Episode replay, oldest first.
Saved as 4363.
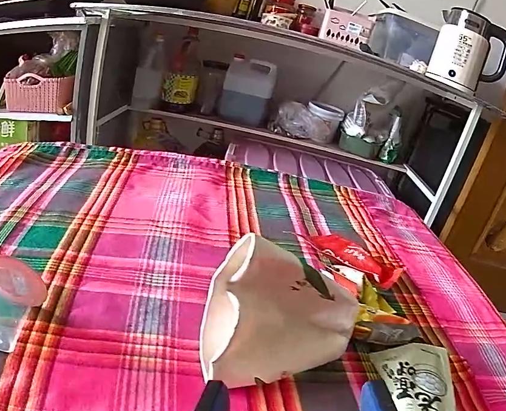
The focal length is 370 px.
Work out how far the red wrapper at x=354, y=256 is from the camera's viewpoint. 0.323 meters
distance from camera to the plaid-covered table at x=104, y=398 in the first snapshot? 0.163 meters
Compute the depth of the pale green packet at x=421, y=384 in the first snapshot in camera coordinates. 0.184 meters
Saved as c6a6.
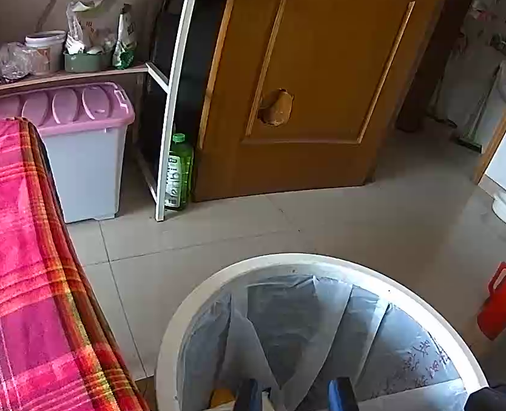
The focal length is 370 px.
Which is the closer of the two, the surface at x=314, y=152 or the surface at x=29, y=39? the surface at x=29, y=39
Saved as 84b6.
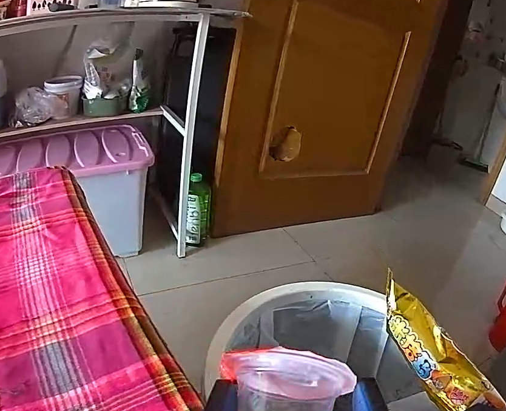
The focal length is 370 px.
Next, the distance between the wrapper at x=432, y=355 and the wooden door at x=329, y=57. 1.116 meters
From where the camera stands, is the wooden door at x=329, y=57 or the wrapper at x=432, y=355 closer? the wrapper
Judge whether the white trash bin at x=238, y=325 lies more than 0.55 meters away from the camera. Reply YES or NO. NO
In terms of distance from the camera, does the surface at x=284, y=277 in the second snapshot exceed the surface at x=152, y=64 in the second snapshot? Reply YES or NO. NO
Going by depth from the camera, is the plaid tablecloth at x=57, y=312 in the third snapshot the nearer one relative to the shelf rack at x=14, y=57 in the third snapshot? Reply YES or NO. YES
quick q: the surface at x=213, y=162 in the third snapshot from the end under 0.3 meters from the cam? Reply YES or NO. NO
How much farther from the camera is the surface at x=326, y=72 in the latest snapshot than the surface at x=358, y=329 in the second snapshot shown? 0.824 meters
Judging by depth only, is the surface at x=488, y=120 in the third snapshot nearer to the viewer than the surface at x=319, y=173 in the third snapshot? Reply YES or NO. NO
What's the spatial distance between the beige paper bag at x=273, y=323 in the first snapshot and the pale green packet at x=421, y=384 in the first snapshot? 0.096 meters
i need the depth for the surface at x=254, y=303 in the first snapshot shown 0.192 meters
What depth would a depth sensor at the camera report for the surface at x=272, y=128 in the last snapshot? 1.162 meters
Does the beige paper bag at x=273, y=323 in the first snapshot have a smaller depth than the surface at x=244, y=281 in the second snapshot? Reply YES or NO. YES
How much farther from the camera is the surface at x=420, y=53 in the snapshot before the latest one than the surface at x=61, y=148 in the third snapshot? 0.279 meters
